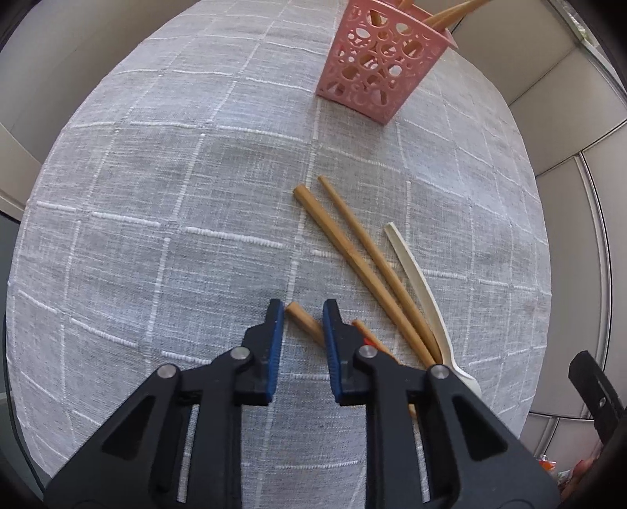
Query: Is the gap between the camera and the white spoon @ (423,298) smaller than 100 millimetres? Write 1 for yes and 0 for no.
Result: 0
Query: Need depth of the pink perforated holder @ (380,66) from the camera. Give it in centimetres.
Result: approx. 12.2 centimetres
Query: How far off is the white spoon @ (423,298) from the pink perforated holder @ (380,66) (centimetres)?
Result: approx. 15.7 centimetres
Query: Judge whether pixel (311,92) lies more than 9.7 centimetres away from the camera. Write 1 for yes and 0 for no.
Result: 1
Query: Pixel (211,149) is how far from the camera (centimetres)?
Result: approx. 13.0 centimetres
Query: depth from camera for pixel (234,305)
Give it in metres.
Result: approx. 0.116 metres
